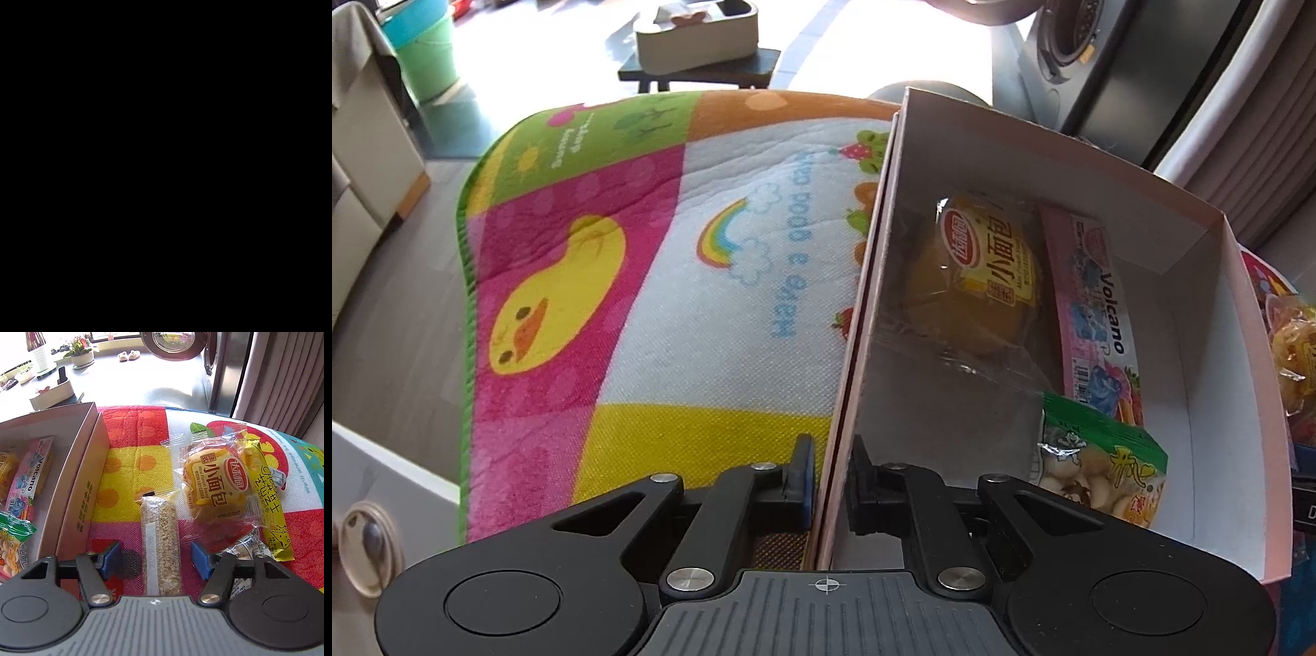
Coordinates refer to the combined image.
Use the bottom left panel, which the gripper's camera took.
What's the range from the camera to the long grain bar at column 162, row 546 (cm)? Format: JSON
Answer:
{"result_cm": 13.4}
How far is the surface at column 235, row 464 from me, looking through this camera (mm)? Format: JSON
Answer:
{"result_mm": 138}
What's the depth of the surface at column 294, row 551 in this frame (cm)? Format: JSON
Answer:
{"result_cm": 15.0}
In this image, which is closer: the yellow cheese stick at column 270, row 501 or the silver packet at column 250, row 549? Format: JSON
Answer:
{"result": "silver packet"}
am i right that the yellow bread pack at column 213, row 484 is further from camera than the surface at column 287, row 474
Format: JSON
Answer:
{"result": false}
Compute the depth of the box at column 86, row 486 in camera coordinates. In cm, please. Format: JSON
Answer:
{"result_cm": 15.5}
